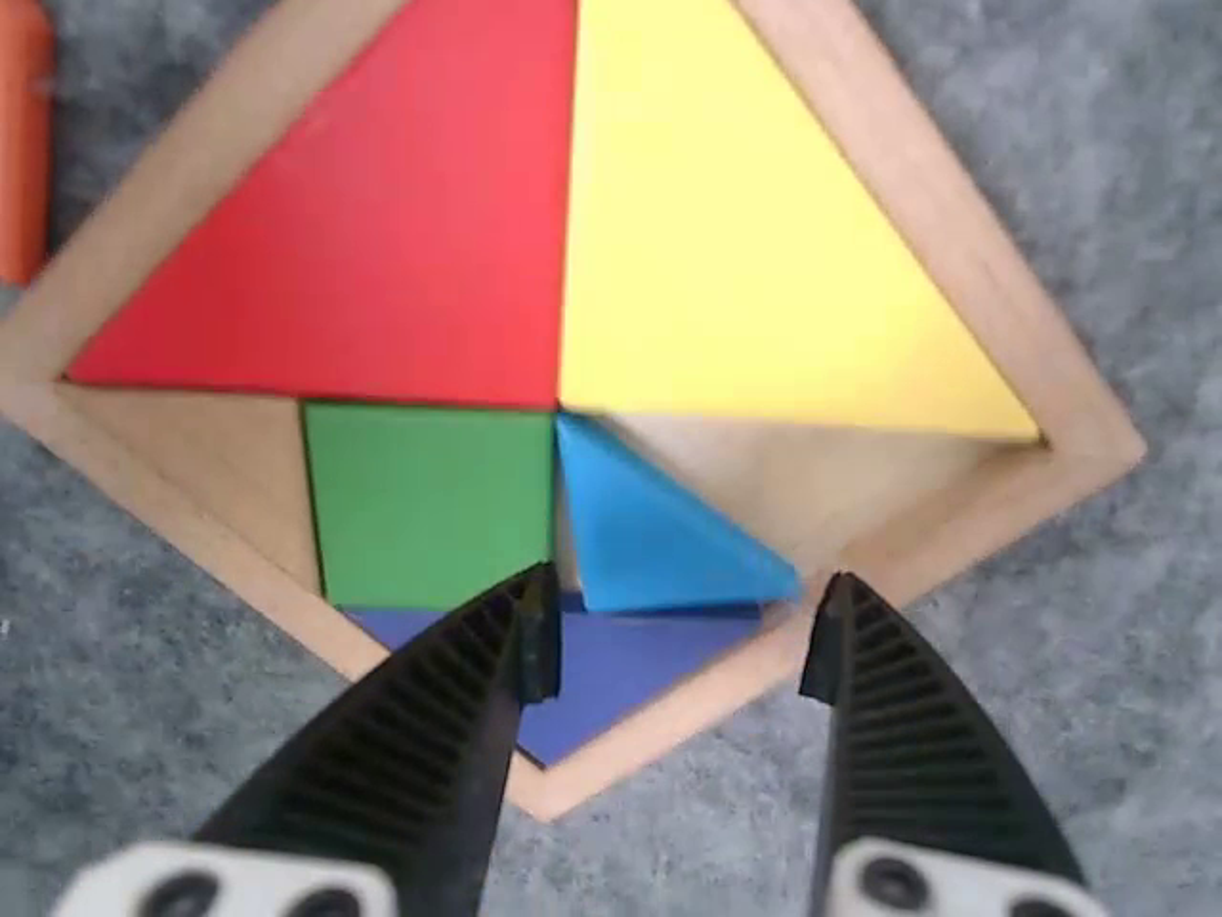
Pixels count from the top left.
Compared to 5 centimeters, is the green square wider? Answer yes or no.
No

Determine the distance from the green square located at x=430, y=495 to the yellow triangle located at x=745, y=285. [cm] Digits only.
5.6

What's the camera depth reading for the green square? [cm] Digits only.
12.9

